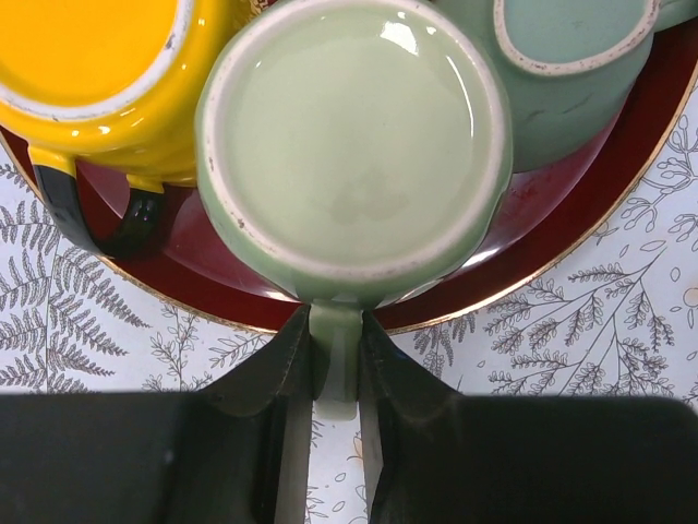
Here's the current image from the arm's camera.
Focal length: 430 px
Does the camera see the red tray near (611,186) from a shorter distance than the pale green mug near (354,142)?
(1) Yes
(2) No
(2) No
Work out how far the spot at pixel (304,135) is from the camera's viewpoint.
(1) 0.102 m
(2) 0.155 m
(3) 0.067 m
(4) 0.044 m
(1) 0.102 m
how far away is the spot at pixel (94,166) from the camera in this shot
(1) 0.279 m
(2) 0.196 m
(2) 0.196 m
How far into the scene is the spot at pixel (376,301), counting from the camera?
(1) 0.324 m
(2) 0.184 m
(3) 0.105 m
(3) 0.105 m
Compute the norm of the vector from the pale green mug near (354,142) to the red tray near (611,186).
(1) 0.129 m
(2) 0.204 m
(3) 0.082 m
(1) 0.129 m
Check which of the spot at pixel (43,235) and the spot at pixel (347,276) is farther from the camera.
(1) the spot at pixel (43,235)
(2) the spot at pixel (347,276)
(1) the spot at pixel (43,235)
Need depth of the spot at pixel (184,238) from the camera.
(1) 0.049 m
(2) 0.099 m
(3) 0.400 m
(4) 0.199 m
(4) 0.199 m
